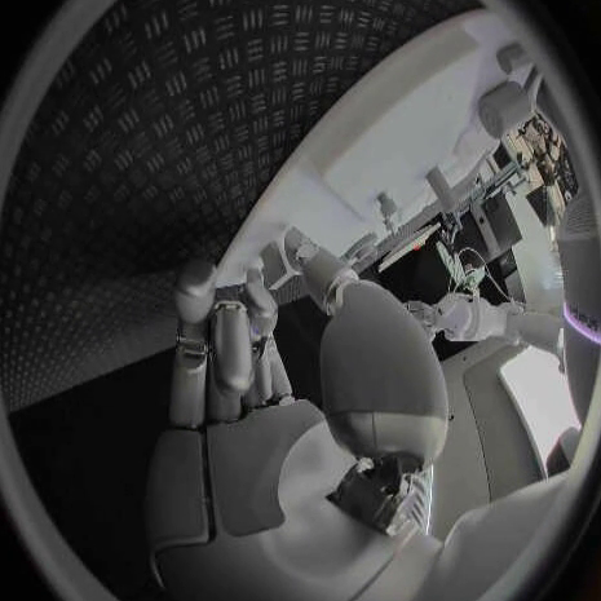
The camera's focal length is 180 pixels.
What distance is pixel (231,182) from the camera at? ~7.4 cm
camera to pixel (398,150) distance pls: ~8.1 cm
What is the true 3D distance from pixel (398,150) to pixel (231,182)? ~9.6 cm
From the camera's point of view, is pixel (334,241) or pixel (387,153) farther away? pixel (334,241)
